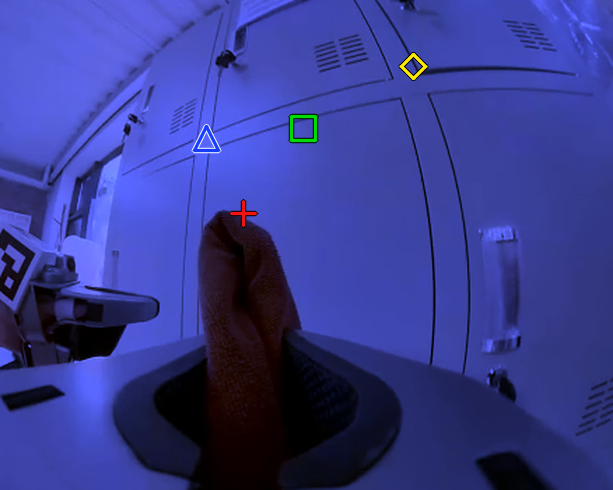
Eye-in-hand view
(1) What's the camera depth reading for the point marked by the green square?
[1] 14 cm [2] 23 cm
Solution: [2]
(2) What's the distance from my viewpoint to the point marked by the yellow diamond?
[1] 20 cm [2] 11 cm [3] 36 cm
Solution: [1]
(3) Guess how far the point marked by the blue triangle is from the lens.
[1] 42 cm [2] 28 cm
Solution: [2]
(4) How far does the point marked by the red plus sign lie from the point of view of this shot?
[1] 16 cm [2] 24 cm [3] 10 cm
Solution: [2]
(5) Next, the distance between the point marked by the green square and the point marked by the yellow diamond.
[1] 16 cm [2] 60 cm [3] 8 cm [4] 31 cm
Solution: [1]
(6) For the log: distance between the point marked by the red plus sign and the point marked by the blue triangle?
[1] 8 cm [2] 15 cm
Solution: [2]
